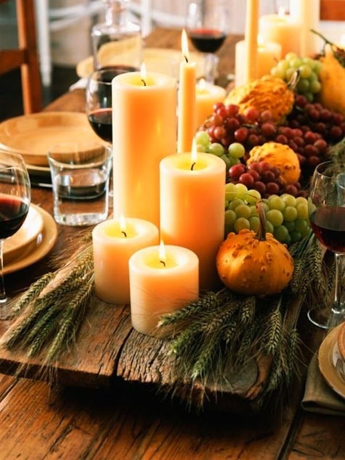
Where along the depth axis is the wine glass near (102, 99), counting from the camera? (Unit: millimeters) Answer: 1813 mm
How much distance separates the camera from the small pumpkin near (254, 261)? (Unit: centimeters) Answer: 136.7 cm
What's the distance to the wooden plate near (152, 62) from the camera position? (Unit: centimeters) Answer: 239.1 cm
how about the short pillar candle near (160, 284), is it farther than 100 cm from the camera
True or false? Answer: true
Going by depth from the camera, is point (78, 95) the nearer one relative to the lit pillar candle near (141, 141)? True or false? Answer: false
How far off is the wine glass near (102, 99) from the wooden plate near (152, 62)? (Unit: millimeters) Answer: 596 mm
